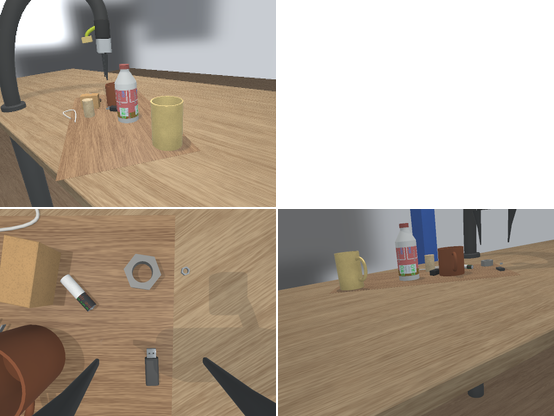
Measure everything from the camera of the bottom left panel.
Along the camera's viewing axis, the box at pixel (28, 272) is 18.5cm out.
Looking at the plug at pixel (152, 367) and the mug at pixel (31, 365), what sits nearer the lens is the mug.
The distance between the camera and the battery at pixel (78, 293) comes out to 22.6cm.
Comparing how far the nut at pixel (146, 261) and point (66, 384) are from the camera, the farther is point (66, 384).
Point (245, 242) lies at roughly 23.2cm from the camera.
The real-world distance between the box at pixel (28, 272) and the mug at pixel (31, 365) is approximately 9.0cm.
